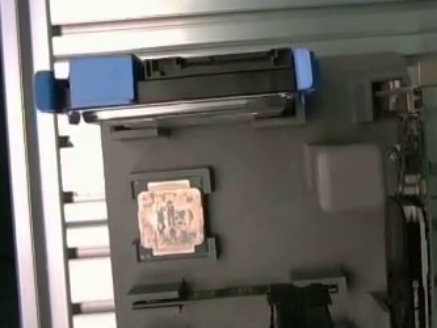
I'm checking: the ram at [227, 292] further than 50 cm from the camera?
no
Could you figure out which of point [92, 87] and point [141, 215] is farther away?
point [141, 215]
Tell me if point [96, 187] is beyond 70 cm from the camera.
no
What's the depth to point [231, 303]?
36 cm
